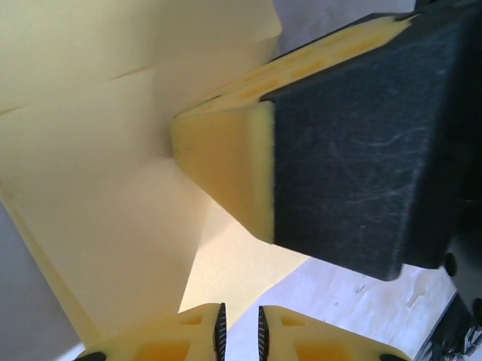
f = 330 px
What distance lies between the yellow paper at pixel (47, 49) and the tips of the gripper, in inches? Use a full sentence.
Measured from the fingertips, the yellow paper at pixel (47, 49) is 3.4 in away.
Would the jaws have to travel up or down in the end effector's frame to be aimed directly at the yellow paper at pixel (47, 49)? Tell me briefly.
Go up.
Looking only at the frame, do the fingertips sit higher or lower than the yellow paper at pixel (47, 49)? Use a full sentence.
In the frame, the fingertips appear lower than the yellow paper at pixel (47, 49).
